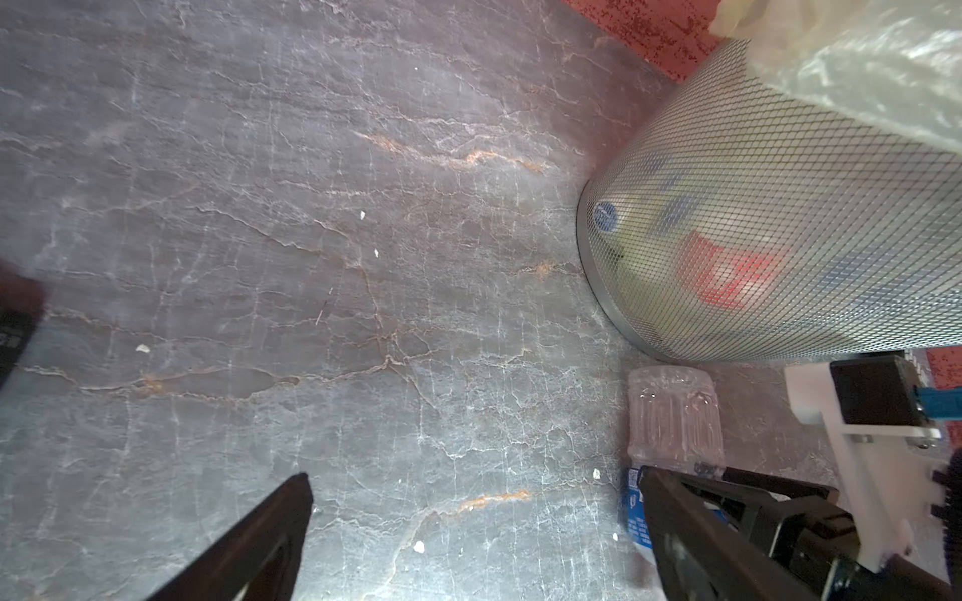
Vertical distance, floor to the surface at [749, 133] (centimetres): 14.8
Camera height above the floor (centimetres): 23.6
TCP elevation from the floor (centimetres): 13.8
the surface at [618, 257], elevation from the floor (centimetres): 2.8
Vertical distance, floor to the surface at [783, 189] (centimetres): 15.1
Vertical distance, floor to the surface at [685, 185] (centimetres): 10.4
